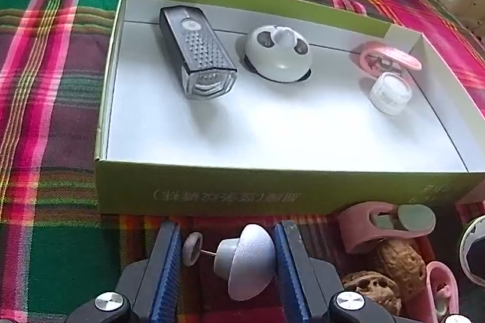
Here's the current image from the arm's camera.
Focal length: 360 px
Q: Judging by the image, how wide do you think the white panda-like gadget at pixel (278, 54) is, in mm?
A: I'd estimate 43 millimeters.
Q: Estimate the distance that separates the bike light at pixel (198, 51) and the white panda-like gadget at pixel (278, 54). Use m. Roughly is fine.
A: I get 0.06 meters.
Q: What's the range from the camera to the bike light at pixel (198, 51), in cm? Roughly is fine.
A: Around 19 centimeters.
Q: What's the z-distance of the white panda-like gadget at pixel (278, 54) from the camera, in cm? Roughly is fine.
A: Roughly 22 centimeters from the viewpoint.
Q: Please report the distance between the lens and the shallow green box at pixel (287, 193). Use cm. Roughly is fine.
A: About 15 centimeters.
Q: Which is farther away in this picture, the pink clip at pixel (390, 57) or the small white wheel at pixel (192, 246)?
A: The pink clip is farther.
